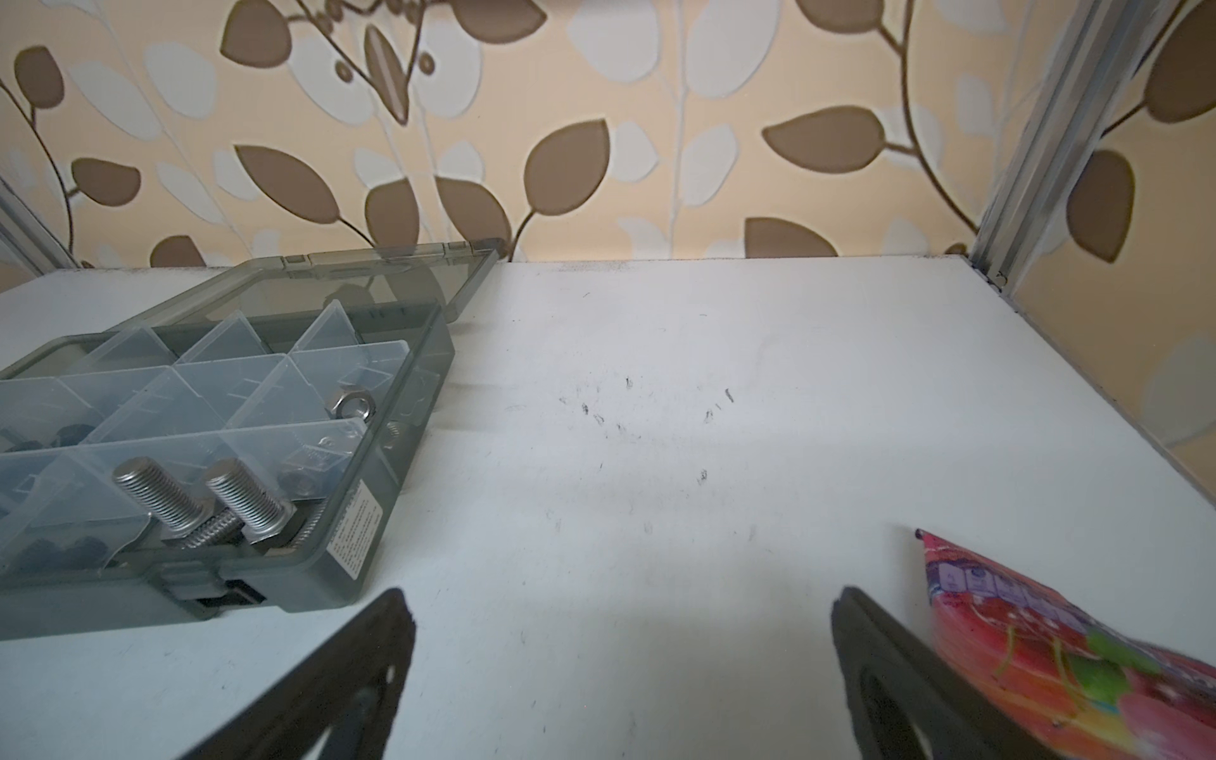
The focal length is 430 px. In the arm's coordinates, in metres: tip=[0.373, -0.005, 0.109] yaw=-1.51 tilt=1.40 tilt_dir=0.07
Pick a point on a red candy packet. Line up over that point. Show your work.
Red candy packet: at (1108, 695)
Where the gripper would land: (639, 758)
Offset right in the image: about 0.136 m
Offset up in the image: about 0.001 m
Image right, in the arm's axes = (cos(yaw), sin(yaw)) = (cos(-1.51), sin(-1.51)) = (0.061, -0.998)
Image up, in the arm's axes = (-sin(yaw), cos(yaw)) = (0.998, 0.061)
Move = offset right * image right + offset up * image up = 0.136 * (0.061, -0.998) + 0.001 * (0.998, 0.061) = (0.009, -0.136) m
Target = tip + move = (0.373, -0.005) + (0.009, -0.136) = (0.382, -0.141) m
Length of the move = sqrt(0.009^2 + (-0.136)^2) = 0.136 m
Lined up before the move (within 0.02 m)? 0.136 >= 0.02, so no
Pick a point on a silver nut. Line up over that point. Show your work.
Silver nut: at (352, 402)
Where the gripper would land: (639, 758)
Offset right in the image: about -0.174 m
Offset up in the image: about 0.160 m
Image right, in the arm's axes = (cos(yaw), sin(yaw)) = (cos(-1.51), sin(-1.51)) = (0.061, -0.998)
Image up, in the arm's axes = (-sin(yaw), cos(yaw)) = (0.998, 0.061)
Move = offset right * image right + offset up * image up = -0.174 * (0.061, -0.998) + 0.160 * (0.998, 0.061) = (0.149, 0.183) m
Target = tip + move = (0.373, -0.005) + (0.149, 0.183) = (0.522, 0.178) m
Length of the move = sqrt(0.149^2 + 0.183^2) = 0.236 m
Lined up before the move (within 0.02 m)? 0.236 >= 0.02, so no
